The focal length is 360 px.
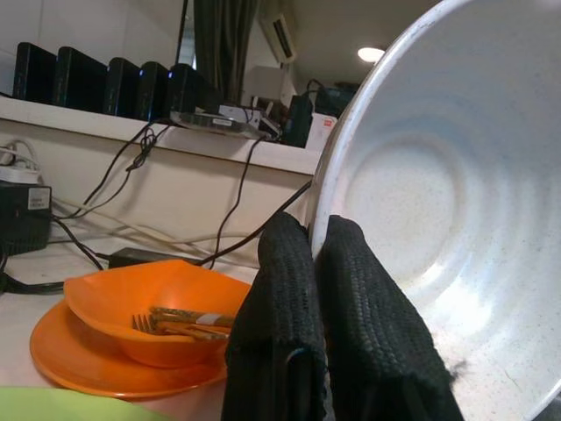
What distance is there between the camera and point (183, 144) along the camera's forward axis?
1.869 feet

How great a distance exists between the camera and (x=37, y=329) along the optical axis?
32.7cm

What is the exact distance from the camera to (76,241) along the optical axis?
561 mm

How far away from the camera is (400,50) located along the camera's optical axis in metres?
0.082

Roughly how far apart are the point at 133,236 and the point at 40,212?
14.7cm

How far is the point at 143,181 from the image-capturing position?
0.613 metres

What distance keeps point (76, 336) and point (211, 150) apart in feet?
1.069

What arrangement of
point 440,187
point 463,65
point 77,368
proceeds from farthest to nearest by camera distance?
point 77,368 → point 440,187 → point 463,65

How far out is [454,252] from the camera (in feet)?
0.545

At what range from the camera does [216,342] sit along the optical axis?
310 mm

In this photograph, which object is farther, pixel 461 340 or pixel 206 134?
pixel 206 134

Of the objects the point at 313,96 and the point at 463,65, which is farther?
the point at 313,96

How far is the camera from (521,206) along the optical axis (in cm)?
16.5

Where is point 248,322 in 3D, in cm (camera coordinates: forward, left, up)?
(6.4, 0.6, -2.0)

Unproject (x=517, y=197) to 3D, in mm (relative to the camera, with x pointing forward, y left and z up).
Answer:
(165, -110, 7)

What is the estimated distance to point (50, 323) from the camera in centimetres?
33.8

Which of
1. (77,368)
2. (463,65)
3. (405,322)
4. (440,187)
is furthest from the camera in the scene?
(77,368)

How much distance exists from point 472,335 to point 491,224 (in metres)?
0.052

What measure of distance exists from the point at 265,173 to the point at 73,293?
12.95 inches

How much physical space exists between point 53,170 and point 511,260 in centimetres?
71.1

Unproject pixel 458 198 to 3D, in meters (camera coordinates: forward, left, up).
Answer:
(0.163, -0.081, 0.006)

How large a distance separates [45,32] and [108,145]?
0.399m

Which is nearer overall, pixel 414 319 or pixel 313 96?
pixel 414 319
